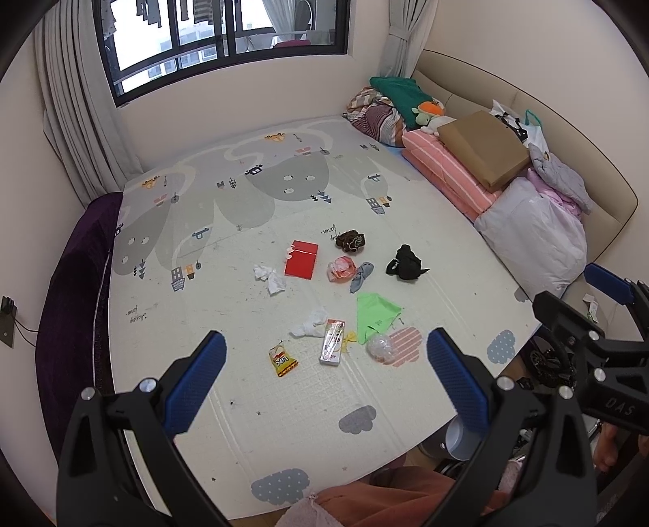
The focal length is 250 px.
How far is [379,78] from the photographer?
1.314 metres

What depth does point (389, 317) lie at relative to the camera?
736 millimetres

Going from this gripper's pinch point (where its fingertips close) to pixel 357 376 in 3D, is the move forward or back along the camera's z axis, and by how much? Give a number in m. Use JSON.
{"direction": "forward", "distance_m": 0.502}

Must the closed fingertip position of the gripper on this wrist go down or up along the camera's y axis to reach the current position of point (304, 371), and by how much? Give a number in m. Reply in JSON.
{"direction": "down", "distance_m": 0.265}

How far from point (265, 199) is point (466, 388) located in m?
1.035

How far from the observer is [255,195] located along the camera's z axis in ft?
3.373

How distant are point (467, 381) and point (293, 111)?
1754 millimetres

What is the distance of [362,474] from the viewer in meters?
0.467

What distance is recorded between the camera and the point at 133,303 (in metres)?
0.714

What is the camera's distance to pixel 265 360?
2.128ft

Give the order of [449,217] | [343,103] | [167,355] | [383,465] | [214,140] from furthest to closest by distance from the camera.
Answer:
[343,103]
[214,140]
[449,217]
[167,355]
[383,465]

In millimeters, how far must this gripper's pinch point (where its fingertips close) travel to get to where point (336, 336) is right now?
582

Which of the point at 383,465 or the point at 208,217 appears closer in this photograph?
the point at 383,465

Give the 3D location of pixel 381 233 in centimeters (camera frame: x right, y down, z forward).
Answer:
(21.1, -11.2, 92.5)

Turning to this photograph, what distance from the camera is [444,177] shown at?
103.1 centimetres

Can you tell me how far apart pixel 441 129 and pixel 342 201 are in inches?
25.23

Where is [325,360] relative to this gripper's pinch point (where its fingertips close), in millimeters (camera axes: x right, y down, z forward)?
(-1, 233, 516)

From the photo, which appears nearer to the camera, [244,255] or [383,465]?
[383,465]

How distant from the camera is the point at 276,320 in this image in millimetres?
721

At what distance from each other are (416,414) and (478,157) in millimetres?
1013

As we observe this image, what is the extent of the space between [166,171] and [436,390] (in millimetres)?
1660

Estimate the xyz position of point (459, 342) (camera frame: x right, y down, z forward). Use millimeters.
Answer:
(428, 255, 687)

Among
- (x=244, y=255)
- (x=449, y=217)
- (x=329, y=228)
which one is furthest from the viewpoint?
(x=449, y=217)

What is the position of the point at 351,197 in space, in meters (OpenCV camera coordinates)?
(0.110, -0.282, 1.034)

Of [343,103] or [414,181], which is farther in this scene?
[343,103]

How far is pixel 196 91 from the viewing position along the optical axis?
1058 millimetres

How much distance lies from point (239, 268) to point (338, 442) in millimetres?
627
